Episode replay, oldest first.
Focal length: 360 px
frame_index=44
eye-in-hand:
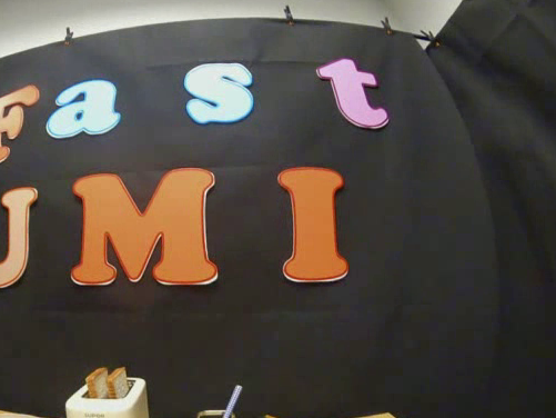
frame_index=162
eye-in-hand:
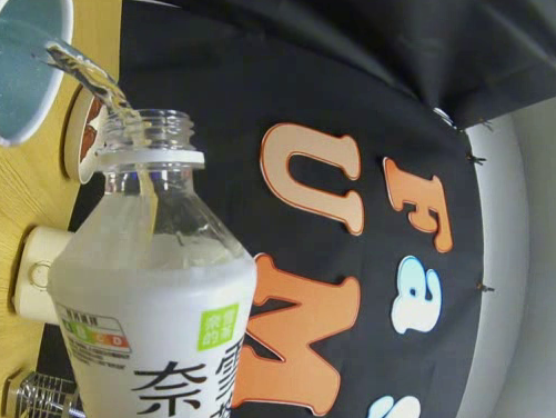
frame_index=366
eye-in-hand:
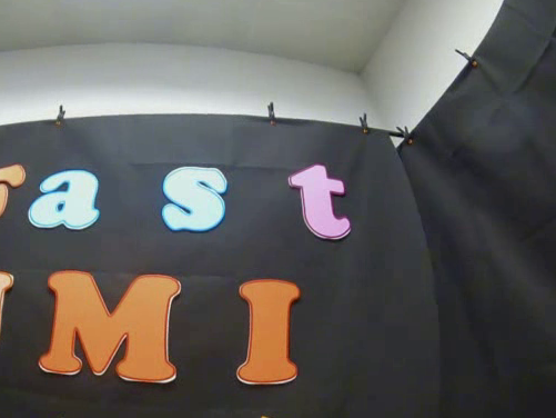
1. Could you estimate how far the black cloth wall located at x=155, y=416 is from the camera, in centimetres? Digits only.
65.1
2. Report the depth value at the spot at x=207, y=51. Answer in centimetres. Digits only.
235.6
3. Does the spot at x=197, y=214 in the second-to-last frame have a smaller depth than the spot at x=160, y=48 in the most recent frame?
yes
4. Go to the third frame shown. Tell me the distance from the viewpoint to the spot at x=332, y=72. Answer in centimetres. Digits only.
261.3
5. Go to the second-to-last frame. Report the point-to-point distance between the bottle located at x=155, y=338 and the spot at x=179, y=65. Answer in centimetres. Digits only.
91.6
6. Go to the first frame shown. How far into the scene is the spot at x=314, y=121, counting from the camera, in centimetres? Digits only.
93.3
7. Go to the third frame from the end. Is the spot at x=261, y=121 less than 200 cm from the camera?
yes
